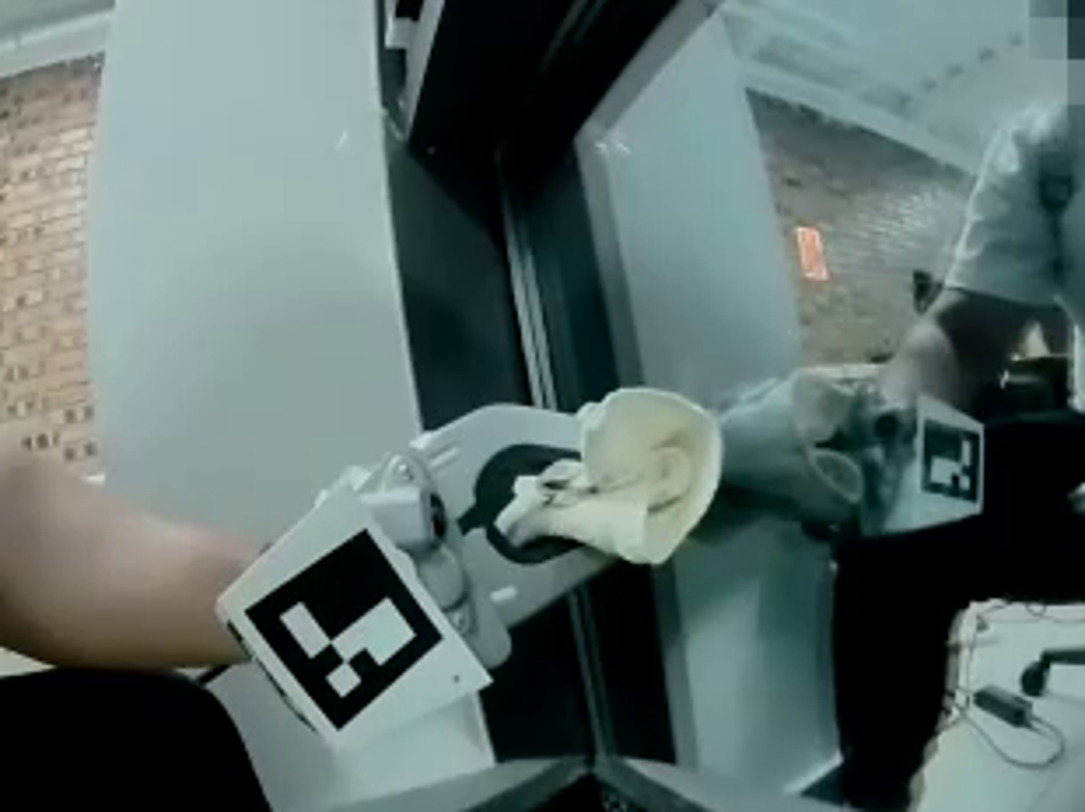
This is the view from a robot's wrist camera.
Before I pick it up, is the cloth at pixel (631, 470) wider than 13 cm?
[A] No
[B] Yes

[A]

